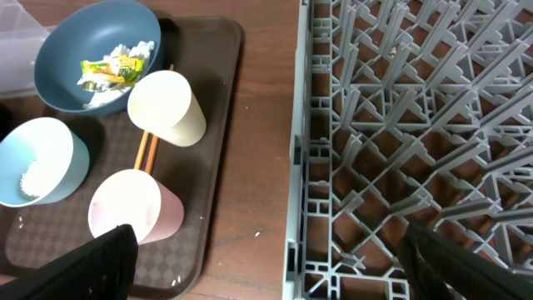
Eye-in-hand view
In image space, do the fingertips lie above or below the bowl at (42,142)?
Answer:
In the photo, the fingertips are below the bowl at (42,142).
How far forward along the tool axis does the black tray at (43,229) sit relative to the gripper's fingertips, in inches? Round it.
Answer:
The remaining forward travel before the fingers are even with the black tray at (43,229) is 8 in.
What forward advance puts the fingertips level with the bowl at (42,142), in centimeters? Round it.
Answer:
Along the gripper's pointing direction, the bowl at (42,142) lies ahead of the fingertips by 28 cm.
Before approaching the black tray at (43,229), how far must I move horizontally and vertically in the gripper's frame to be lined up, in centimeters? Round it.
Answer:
The sideways and vertical offset from the gripper's axis to the black tray at (43,229) is 30 cm to the left and 18 cm down.
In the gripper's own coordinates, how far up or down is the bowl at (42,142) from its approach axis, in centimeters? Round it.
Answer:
The TCP, moving up or down in the gripper's own frame to center on the bowl at (42,142), needs to go 8 cm down.
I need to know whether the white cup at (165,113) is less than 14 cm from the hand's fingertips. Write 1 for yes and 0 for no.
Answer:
0
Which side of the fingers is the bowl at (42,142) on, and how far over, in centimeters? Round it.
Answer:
Seen from the wrist camera, the bowl at (42,142) is offset from the fingertips by 32 cm to the left.
